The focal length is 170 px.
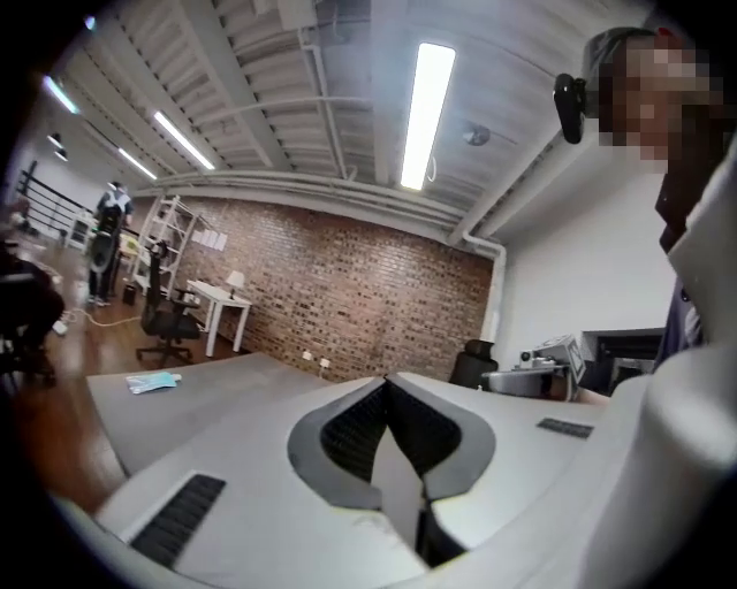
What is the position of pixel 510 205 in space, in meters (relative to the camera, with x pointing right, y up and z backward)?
(1.173, 0.758, -1.309)

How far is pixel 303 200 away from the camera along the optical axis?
2375 mm

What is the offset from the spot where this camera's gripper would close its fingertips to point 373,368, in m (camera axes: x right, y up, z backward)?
(-0.131, -0.952, -1.895)

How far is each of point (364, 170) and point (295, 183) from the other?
97.5 centimetres

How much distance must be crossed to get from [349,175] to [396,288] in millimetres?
1565

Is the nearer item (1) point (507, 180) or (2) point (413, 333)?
(1) point (507, 180)

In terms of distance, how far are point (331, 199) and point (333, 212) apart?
0.237m

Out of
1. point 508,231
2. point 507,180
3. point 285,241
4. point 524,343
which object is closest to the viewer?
point 507,180

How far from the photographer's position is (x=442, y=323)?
2106 mm

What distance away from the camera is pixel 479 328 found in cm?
209.1

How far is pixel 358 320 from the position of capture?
2112 mm

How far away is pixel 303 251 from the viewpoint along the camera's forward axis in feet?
7.426

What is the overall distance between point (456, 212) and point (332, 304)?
188.8 cm

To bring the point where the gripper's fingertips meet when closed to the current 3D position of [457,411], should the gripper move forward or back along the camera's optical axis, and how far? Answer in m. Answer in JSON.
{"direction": "back", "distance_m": 0.044}

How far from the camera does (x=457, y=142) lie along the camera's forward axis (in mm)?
1350

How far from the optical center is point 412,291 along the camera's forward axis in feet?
7.153

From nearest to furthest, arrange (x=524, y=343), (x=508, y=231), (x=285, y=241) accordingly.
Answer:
(x=524, y=343), (x=508, y=231), (x=285, y=241)

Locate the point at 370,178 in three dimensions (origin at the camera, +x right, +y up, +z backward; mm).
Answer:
(-195, 1548, -2241)

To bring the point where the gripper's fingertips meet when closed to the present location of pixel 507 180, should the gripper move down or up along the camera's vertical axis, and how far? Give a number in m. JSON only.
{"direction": "up", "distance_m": 0.900}

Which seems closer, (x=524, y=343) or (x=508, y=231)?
(x=524, y=343)

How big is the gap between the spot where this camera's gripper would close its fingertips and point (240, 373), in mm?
758

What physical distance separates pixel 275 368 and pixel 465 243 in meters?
2.466

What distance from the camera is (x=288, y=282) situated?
2186 mm

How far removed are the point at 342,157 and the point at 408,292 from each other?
1.762 metres

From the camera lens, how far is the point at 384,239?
2303 mm

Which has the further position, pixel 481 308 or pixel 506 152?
pixel 481 308

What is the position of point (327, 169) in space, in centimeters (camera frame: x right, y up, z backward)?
(-84.0, 175.7, -223.7)
